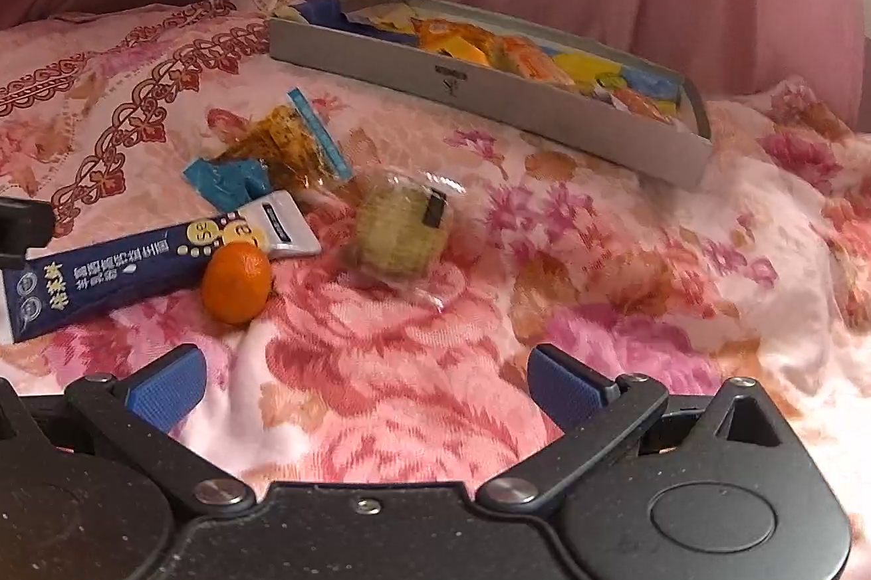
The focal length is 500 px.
Prompt: Seen from the camera, which direction should I sweep my arm to get from the orange snack packet at (x=288, y=143) over to the dark blue snack bar: left or right?
Response: Left

Prompt: Sweeping a ruler's edge top-to-bottom across the picture, which object does it meet first, the small orange at (x=237, y=283) or the teal wrapper?
Response: The teal wrapper

Prompt: To carry something from the dark blue snack bar over to the orange snack packet at (x=288, y=143), which direction in the camera image does the arm travel, left or right?
Response: Right

Prompt: If this image were projected onto a see-through screen, is the teal wrapper on the right or left for viewers behind the screen?
Response: Right

